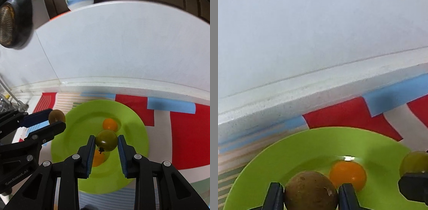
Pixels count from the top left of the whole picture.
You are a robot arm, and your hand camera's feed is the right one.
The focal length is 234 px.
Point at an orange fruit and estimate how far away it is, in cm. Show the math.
Pixel: (347, 175)
Edge pixels: (329, 171), (366, 178)
Span in pixels = sqrt((366 - 329)^2 + (178 - 171)^2) = 38 px
Physical span ≈ 3.6 cm
Distance = focal length * physical span / span in pixels = 234 * 3.6 / 38 = 22.2 cm
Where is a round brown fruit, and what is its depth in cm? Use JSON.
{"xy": [311, 196], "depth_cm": 10.4}
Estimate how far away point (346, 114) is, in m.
0.285
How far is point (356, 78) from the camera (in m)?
0.287
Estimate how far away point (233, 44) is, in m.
0.195
